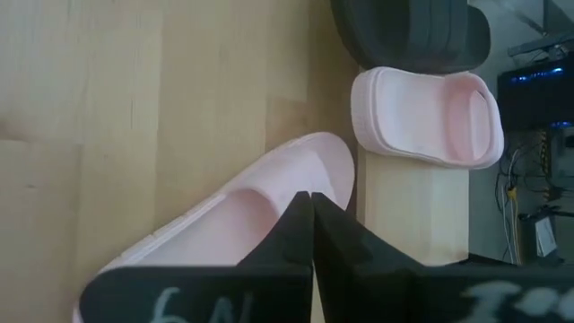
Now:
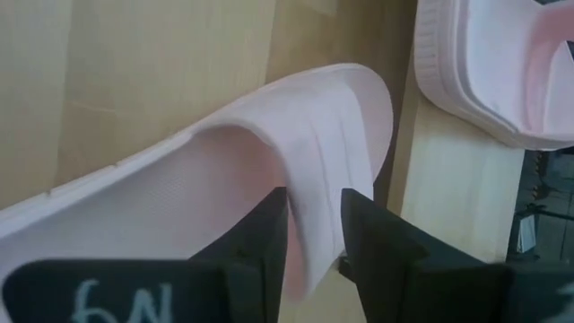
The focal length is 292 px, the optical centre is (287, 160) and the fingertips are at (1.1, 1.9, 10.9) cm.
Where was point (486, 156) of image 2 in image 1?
[430, 178]
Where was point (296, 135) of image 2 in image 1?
[282, 191]
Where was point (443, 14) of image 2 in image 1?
[363, 99]
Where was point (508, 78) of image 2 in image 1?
[427, 125]
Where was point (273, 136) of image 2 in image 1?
[269, 193]
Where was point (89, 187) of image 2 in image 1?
[177, 229]
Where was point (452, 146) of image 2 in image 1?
[399, 176]
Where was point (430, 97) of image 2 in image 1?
[368, 148]
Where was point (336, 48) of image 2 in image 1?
[311, 119]
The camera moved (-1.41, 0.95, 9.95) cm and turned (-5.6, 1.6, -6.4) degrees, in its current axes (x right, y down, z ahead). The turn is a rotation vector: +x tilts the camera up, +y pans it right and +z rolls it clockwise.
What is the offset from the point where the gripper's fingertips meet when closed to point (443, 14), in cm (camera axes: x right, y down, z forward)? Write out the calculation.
Same point in image 1: (363, 99)
Lens distortion: small
With the camera's turn undone = (363, 99) rotated by (5.6, -1.6, 6.4) degrees = (364, 78)
Shift in x = 364 - 443 = -79 px
Pixels from centre = 364 - 287 = 77 px
Depth = (focal length × move right - pixels from centre × move ahead) / shift = (292 × (-1.41) - 77 × 9.95) / (-79) = (-411.72 - 766.15) / (-79) = -1177.87 / (-79) = 14.9 cm
Right of the camera = (x - centre x) × depth / focal length = (443 - 287) × 14.9 / 292 = 8.0 cm
Down from the camera = (y - centre y) × depth / focal length = (14 - 160) × 14.9 / 292 = -7.5 cm
From the fingertips = (right, down, depth) - fingertips = (8.0, -7.5, 14.9) - (1.1, 1.9, 10.9) = (6.9, -9.4, 4.0) cm
Would closing now pinch that exact spot? no
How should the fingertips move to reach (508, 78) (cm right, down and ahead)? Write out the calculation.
Same point in image 1: (427, 125)
Lens distortion: small
With the camera's turn undone = (427, 125) rotated by (5.6, -1.6, 6.4) degrees = (424, 112)
Shift in x = 424 - 508 = -84 px
Pixels from centre = 424 - 287 = 137 px
Depth = (focal length × move right - pixels from centre × move ahead) / shift = (292 × (-1.41) - 137 × 9.95) / (-84) = (-411.72 - 1363.15) / (-84) = -1774.87 / (-84) = 21.1 cm
Right of the camera ≈ 16.2 cm
Down from the camera ≈ -6.0 cm
From the fingertips = (right, down, depth) - fingertips = (16.2, -6.0, 21.1) - (1.1, 1.9, 10.9) = (15.1, -7.9, 10.2) cm
Would closing now pinch that exact spot? no
